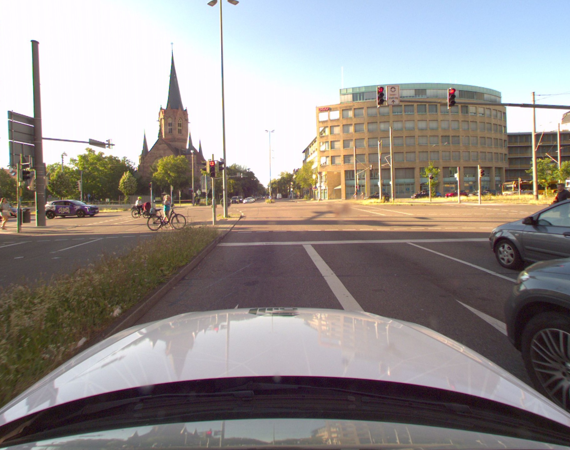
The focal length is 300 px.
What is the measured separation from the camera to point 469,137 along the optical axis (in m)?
69.9

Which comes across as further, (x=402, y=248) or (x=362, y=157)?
(x=362, y=157)

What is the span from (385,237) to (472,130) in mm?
74984

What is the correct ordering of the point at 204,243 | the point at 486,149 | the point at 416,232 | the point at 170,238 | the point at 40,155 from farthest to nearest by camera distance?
the point at 486,149, the point at 40,155, the point at 416,232, the point at 204,243, the point at 170,238

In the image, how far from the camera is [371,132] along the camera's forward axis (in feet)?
221

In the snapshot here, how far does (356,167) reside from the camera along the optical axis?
64.6m

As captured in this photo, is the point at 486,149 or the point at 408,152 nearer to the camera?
the point at 408,152

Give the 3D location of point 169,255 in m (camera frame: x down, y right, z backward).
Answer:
(0.61, -2.35, -6.08)

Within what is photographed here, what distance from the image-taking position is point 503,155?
76271 mm

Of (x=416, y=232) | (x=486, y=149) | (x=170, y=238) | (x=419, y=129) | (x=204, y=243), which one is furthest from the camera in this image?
(x=486, y=149)

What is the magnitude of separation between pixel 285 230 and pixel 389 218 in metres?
7.20

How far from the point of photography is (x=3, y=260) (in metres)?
7.93

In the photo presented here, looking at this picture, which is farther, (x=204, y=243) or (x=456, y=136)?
(x=456, y=136)

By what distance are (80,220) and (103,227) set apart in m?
8.96

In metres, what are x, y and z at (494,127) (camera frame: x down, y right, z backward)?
(-23.41, 50.34, -72.98)

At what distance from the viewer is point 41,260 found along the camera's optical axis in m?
7.69

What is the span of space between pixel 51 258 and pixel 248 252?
17.8 feet

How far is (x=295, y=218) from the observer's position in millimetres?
17735

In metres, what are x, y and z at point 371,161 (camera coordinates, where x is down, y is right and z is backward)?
(-14.21, 19.52, -68.03)

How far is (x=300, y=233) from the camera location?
11364 mm

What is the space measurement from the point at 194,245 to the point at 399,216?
43.1 feet

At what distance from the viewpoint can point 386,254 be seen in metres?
7.50

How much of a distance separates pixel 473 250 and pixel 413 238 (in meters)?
2.05
